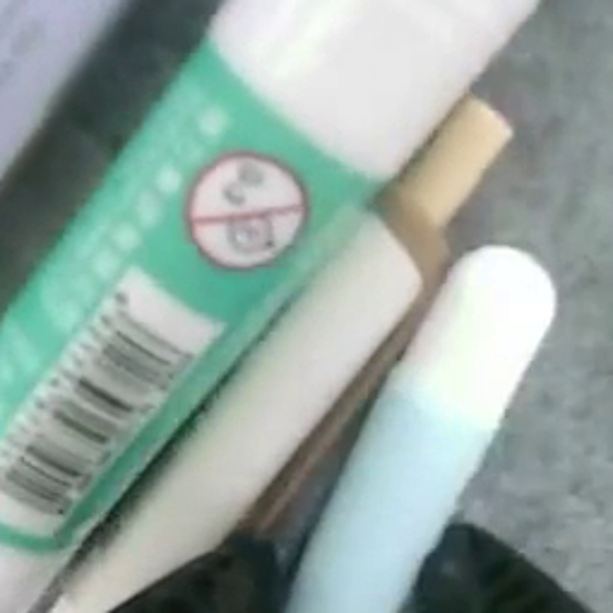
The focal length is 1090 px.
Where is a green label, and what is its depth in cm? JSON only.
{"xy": [217, 212], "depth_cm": 8.8}
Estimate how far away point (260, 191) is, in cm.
8.7
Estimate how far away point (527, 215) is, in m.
0.10
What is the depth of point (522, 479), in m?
0.11
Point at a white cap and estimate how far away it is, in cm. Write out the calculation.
Pixel: (479, 340)
Edge pixels: (442, 407), (524, 255)
Apparent size = √((524 − 442)² + (407 − 255)²) = 173 px
Physical size ≈ 1.7 cm
Distance from the camera = focal length × physical size / apparent size = 1090 × 1.7 / 173 = 10.7 cm
